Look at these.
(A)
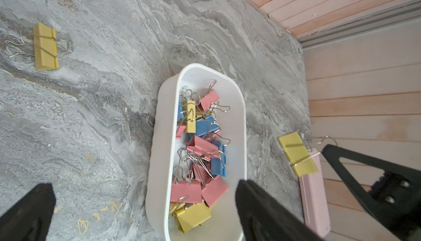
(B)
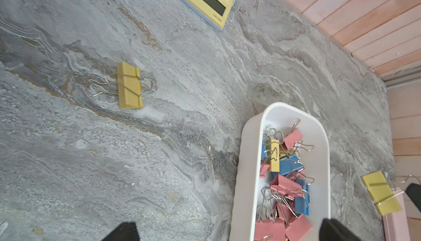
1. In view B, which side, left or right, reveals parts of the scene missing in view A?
Left.
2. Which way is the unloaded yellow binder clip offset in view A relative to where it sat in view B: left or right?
Left.
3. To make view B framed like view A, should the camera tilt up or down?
Down.
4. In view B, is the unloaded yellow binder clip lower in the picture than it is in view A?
Yes.
